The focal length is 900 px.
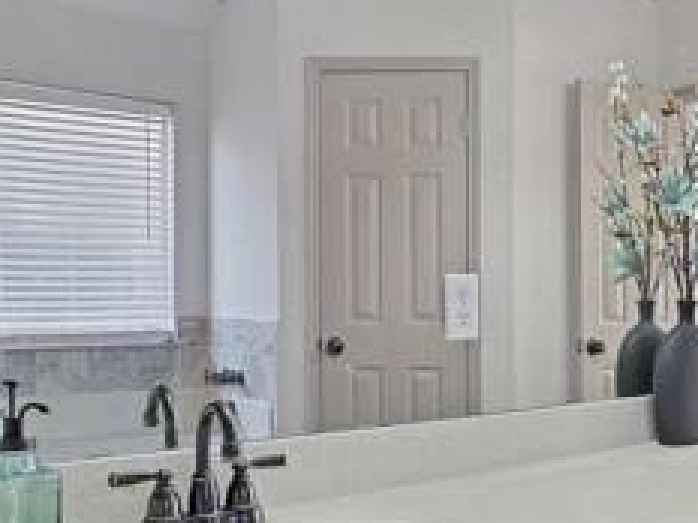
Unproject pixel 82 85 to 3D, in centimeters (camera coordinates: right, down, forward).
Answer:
(-35, -24, 136)

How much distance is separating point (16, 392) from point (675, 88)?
142cm

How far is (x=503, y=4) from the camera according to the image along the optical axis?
169cm

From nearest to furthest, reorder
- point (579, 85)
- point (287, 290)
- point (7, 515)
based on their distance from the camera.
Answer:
1. point (7, 515)
2. point (287, 290)
3. point (579, 85)

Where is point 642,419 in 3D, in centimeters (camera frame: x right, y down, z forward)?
(62, 33, 181)

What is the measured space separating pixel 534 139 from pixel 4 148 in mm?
879

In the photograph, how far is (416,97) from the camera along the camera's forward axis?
5.28 ft

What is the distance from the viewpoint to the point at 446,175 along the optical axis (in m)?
1.62

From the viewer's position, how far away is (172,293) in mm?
1395

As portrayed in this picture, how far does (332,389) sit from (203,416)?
0.27 meters

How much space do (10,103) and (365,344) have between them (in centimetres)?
61

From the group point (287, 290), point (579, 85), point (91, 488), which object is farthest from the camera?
point (579, 85)

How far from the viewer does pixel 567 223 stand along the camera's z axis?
1737 millimetres

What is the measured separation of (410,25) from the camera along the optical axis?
1624 mm

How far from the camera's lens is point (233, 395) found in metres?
1.42

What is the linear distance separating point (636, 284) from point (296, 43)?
0.83 meters

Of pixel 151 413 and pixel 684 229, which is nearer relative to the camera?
pixel 151 413

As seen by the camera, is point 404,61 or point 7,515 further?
point 404,61

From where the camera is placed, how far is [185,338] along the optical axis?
4.59 ft

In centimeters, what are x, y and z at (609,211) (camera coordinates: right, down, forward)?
(53, -10, 179)

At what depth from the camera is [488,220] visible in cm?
165

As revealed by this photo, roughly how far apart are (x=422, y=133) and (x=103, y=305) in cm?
60

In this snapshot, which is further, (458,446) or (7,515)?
(458,446)
